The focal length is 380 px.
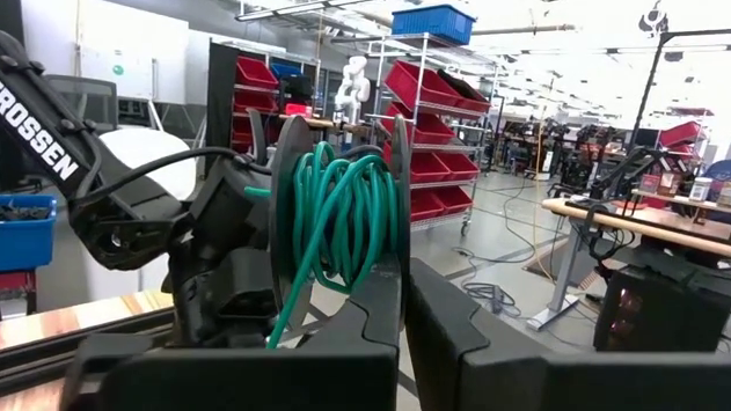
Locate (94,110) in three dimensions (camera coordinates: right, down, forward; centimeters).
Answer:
(-217.9, -76.4, 298.6)

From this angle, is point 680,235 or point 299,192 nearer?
point 299,192

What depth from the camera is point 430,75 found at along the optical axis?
300.9 centimetres

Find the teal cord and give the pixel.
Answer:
[341,211]

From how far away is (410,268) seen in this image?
3.77 inches

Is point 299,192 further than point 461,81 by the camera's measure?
No

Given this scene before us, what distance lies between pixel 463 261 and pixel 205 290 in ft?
10.01

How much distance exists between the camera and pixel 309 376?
0.114ft

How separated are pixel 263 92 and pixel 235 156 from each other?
4.19 m

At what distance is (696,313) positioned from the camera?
170.9 centimetres

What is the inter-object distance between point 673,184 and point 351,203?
2.21m

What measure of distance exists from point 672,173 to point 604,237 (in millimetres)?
518

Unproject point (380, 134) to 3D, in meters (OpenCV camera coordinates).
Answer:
(0.130, -0.610, 3.239)

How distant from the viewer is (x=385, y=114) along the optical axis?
3103mm

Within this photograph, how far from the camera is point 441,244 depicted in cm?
345.0

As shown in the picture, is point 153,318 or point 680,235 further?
point 680,235

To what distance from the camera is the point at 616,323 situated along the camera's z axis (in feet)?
6.47

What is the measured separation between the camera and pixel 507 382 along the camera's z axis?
4.5cm
